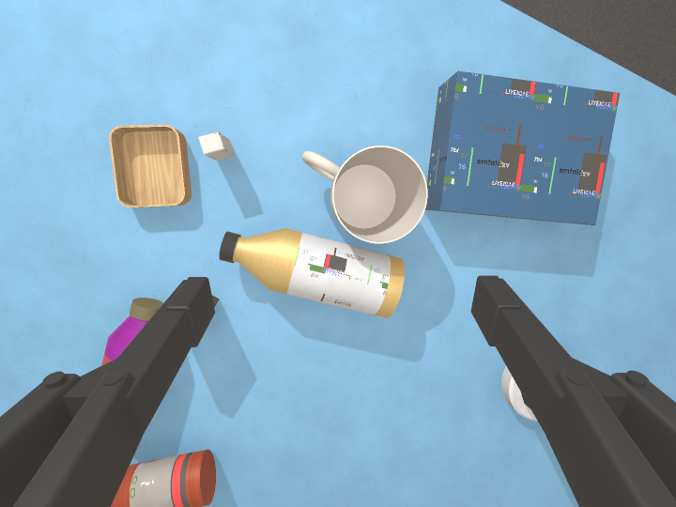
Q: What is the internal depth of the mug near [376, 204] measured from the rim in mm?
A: 85
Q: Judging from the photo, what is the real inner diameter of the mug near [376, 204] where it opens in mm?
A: 82
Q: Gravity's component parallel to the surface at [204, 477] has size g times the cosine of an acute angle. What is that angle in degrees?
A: 1
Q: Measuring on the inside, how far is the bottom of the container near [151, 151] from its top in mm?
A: 20
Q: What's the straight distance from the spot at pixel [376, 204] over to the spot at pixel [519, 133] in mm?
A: 156
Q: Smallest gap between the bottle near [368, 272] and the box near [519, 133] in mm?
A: 60
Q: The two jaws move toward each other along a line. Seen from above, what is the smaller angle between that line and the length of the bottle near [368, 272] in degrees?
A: 16
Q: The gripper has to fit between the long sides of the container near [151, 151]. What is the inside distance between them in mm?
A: 62
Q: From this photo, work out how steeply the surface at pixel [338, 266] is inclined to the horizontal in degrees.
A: 23
